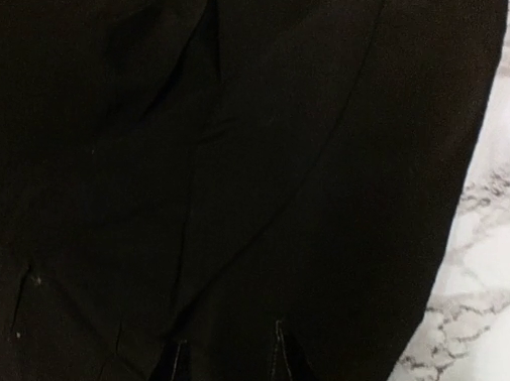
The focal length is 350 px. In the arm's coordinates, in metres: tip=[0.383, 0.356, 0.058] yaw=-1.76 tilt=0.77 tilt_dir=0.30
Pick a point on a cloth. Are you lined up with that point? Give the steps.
Cloth: pixel (201, 144)
Going straight down, the gripper lands at: (261, 329)
Offset right in the picture ≈ -0.025 m
Offset up in the picture ≈ 0.079 m
Picture right, in the arm's axes = (cos(yaw), sin(yaw)) = (cos(-1.76), sin(-1.76)) = (-0.188, -0.982)
Picture up, in the arm's axes = (-sin(yaw), cos(yaw)) = (0.982, -0.188)
Move = offset right × picture right + offset up × picture up = -0.025 × (-0.188, -0.982) + 0.079 × (0.982, -0.188) = (0.082, 0.010) m
Goal = tip + move = (0.383, 0.356) + (0.082, 0.010) = (0.465, 0.366) m
Distance to move = √(0.082² + 0.010²) = 0.083 m
Lined up (within 0.02 m)? 0.083 ≥ 0.02, so no
